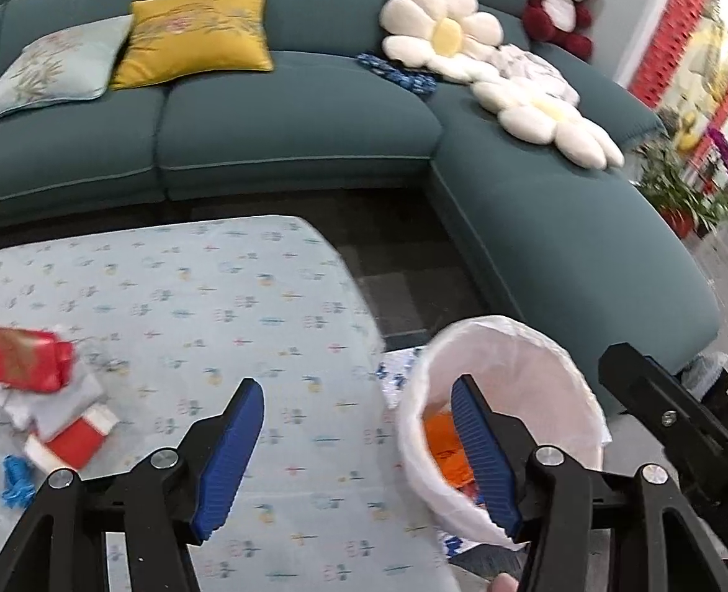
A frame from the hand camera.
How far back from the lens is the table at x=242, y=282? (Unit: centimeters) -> Approximately 42.1 cm
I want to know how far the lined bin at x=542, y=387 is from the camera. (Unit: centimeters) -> Approximately 45.7 cm
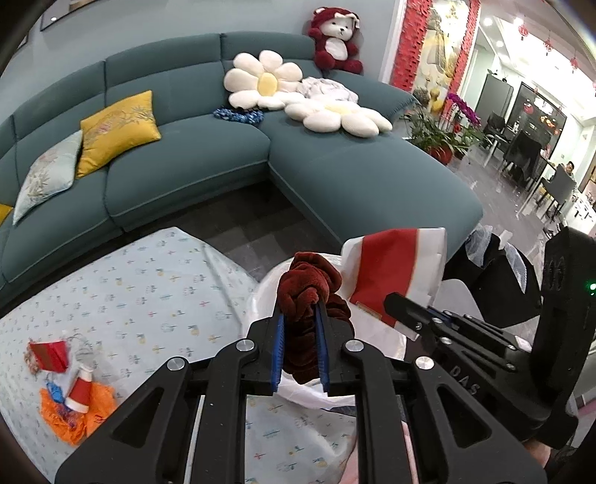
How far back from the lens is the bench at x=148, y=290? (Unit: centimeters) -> Approximately 34.3 cm
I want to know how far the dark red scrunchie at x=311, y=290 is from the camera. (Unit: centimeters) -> Approximately 10.8 cm
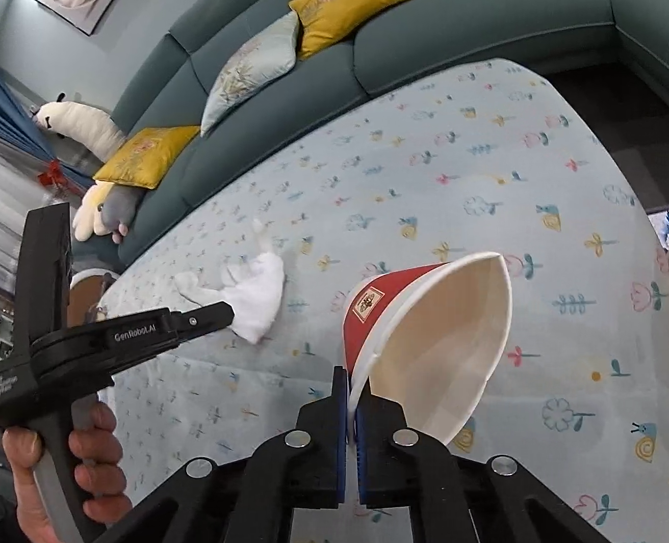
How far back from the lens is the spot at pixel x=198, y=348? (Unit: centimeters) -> Approximately 31.7 cm
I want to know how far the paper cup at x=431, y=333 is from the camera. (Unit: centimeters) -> Approximately 14.0 cm
